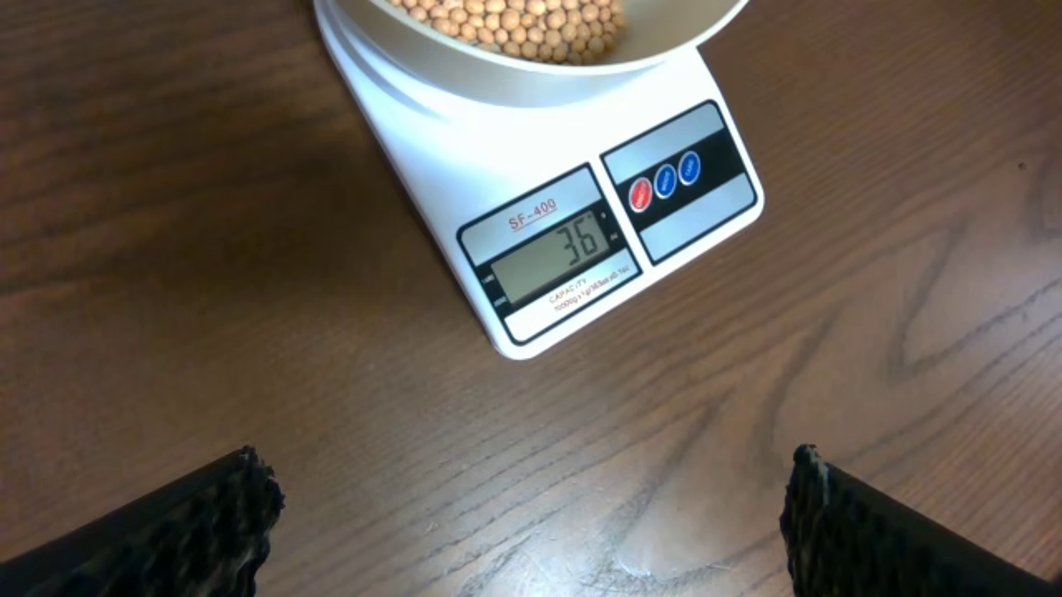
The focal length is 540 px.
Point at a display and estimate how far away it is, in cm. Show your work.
Location: (573, 246)
Endpoints: (499, 283), (599, 230)
Apparent size = √((599 − 499)² + (283 − 230)²) = 113 px
Physical size ≈ 5.0 cm
Distance from the camera = focal length × physical size / apparent size = 540 × 5.0 / 113 = 23.9 cm
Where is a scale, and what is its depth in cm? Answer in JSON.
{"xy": [576, 196], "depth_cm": 23.2}
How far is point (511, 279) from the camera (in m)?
0.223
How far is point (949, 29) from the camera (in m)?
0.326
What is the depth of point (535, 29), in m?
0.208
